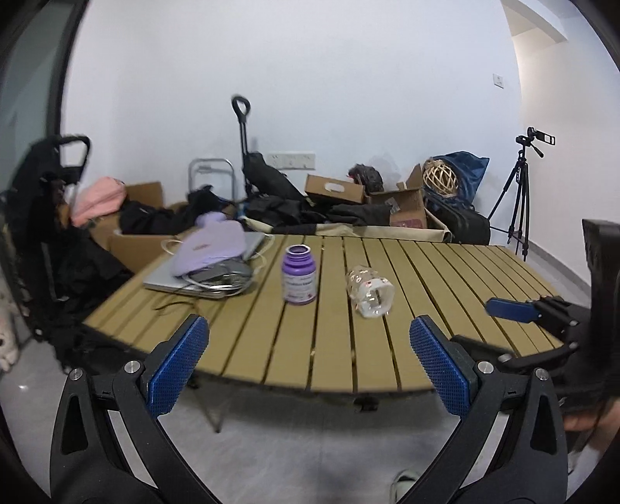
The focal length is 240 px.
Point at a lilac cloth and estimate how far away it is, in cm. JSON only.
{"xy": [211, 248], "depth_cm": 50.9}
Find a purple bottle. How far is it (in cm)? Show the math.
Pixel: (298, 276)
Opposite edges: (298, 244), (300, 305)
Size in pixels = √((300 - 298)² + (305 - 244)²) = 61 px
Physical size ≈ 11.0 cm
Distance from the camera = focal length · physical size / size in pixels = 240 · 11.0 / 61 = 43.3 cm
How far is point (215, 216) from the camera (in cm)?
67.9
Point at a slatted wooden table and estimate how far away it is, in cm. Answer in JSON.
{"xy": [446, 279], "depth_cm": 50.0}
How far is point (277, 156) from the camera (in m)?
1.192
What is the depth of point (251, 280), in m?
0.461
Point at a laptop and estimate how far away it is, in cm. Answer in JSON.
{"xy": [162, 276], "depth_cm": 46.5}
